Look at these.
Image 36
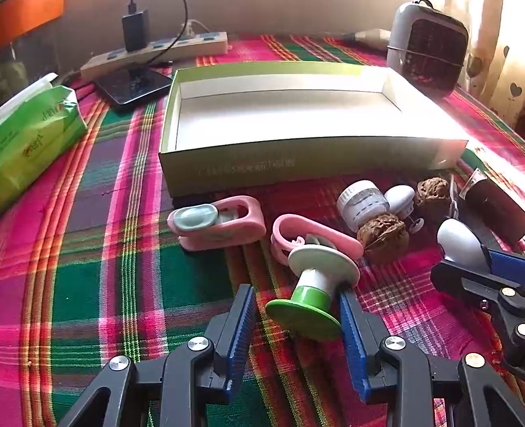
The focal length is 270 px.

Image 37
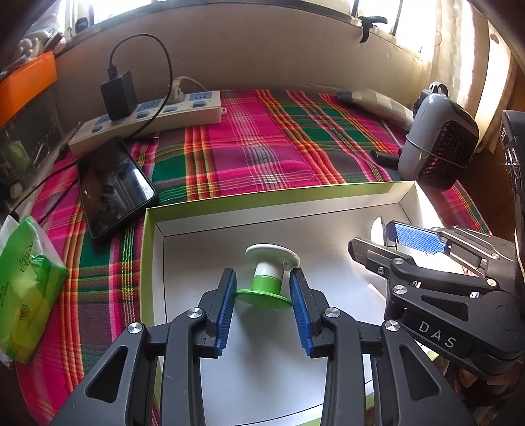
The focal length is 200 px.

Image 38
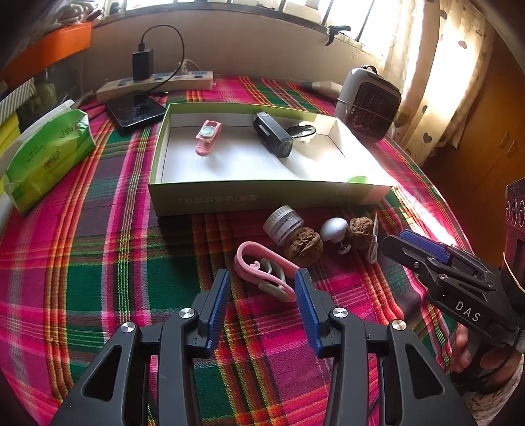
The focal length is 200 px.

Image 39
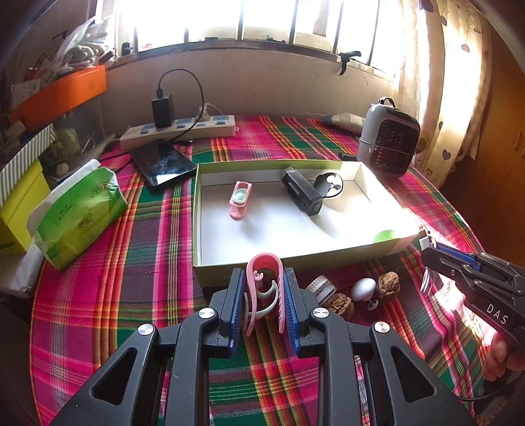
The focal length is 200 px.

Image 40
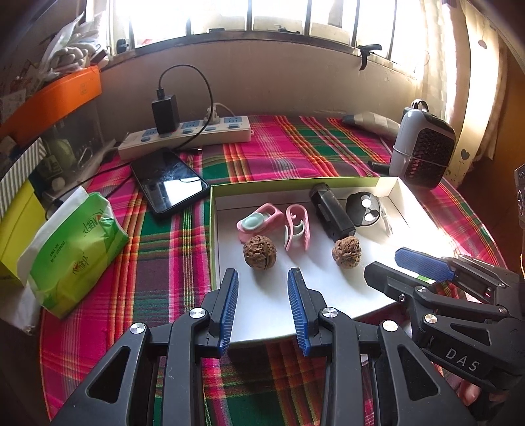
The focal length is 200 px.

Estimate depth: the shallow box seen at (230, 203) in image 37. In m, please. Around 0.132 m.
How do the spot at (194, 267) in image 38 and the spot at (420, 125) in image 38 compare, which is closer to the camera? The spot at (194, 267) in image 38.
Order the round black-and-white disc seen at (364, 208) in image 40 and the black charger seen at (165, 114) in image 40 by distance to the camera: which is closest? The round black-and-white disc.
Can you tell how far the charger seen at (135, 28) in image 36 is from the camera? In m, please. Around 0.327 m.
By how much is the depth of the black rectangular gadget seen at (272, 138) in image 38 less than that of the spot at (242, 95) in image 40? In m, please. 0.204 m.
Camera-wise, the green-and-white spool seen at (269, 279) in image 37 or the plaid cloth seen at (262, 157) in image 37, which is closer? The green-and-white spool.
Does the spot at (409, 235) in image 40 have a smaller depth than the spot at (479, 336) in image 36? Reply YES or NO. NO.
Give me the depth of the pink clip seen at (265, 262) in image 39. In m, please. Around 0.121 m.
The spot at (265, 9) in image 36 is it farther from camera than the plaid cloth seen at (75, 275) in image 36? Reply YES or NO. YES.
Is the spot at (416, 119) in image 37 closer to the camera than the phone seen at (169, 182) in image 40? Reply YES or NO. YES.
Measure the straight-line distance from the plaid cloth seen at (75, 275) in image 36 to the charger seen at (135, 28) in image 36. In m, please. Around 0.396 m.
